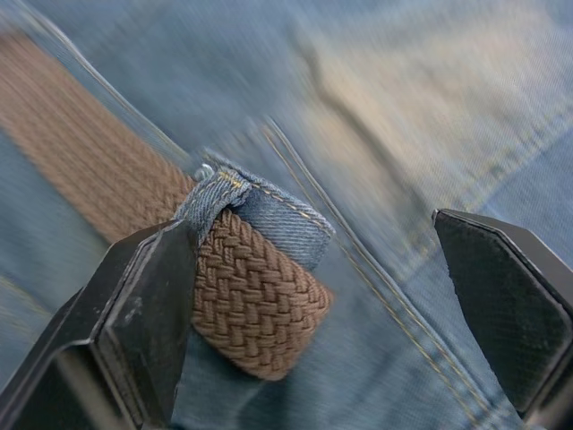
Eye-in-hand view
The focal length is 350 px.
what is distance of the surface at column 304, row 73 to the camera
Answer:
15.9 centimetres
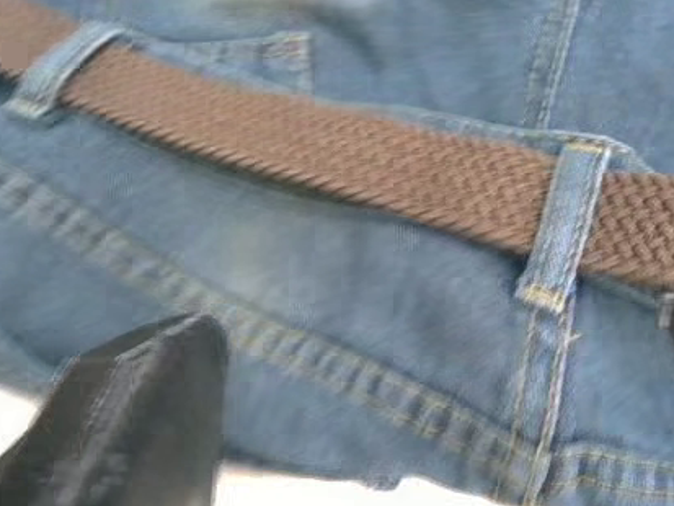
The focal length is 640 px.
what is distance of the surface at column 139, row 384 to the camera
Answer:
6.7 centimetres
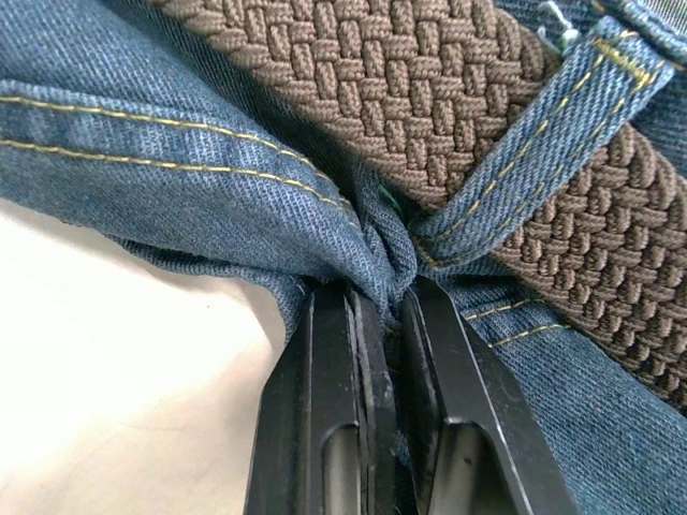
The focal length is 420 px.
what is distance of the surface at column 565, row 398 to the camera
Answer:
8.5 centimetres
